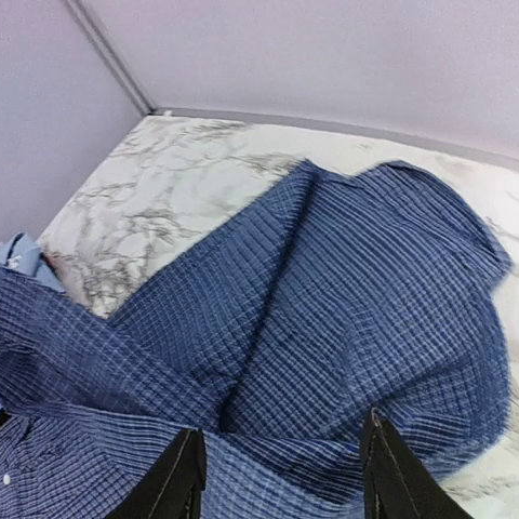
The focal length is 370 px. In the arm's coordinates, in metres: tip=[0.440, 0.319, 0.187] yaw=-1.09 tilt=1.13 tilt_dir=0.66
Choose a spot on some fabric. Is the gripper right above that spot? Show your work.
Fabric: pixel (335, 303)
Going straight down, the gripper lands at: (362, 473)
Error right in the image ~ -0.005 m
Error up in the image ~ 0.131 m
Image right, in the arm's axes = (cos(yaw), sin(yaw)) = (cos(-1.09), sin(-1.09)) = (0.462, -0.887)
Image up, in the arm's axes = (-sin(yaw), cos(yaw)) = (0.887, 0.462)
Move = error right * image right + error up * image up = -0.005 * (0.462, -0.887) + 0.131 * (0.887, 0.462) = (0.114, 0.065) m
New position = tip + move = (0.440, 0.319) + (0.114, 0.065) = (0.554, 0.384) m
Length of the move = sqrt(0.114**2 + 0.065**2) = 0.131 m
Lined up (within 0.02 m)? 0.131 >= 0.02, so no
